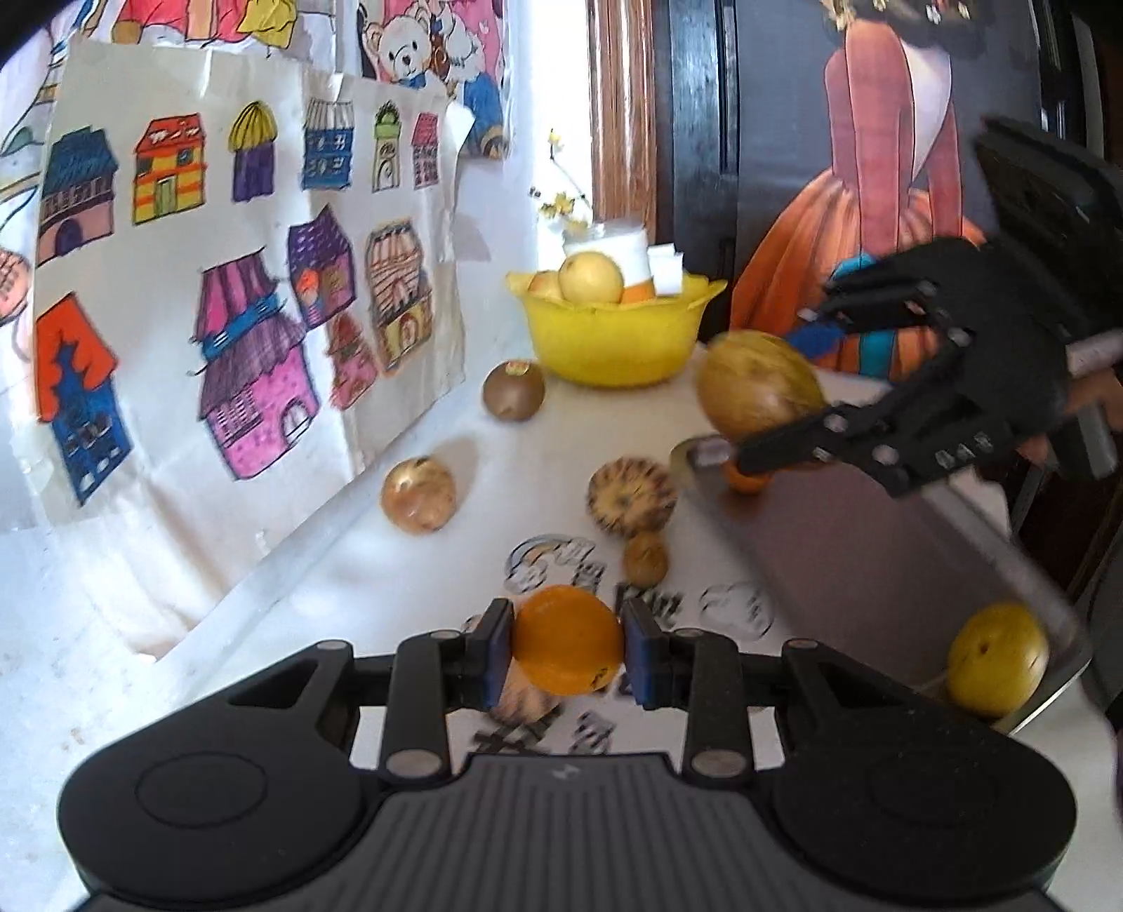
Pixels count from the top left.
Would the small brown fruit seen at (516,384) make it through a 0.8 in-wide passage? No
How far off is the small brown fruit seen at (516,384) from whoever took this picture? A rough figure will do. Roughly 17 in
